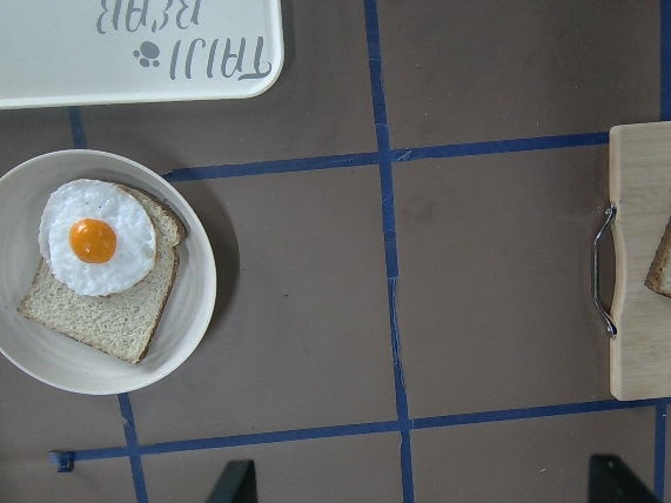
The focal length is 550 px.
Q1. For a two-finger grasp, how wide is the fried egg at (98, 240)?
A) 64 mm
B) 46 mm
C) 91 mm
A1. C

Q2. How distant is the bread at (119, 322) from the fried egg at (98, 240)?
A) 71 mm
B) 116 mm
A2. A

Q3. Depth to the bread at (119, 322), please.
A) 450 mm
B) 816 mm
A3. A

